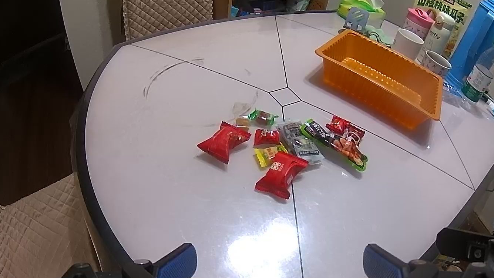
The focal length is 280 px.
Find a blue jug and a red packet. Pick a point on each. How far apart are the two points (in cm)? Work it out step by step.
Blue jug: pixel (491, 22), depth ≈ 47.6 cm
Red packet: pixel (286, 166), depth ≈ 36.9 cm
Gap in the image plane ≈ 67.7 cm
Depth gap = 47.6 - 36.9 = 10.7 cm
Distance = sqrt(gap in the image plane^2 + depth gap^2) = sqrt(67.7^2 + 10.7^2) = 68.5 cm
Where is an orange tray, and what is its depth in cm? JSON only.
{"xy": [411, 93], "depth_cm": 60.8}
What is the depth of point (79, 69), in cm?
115.3
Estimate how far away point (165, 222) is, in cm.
32.8
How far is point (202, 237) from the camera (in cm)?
32.6
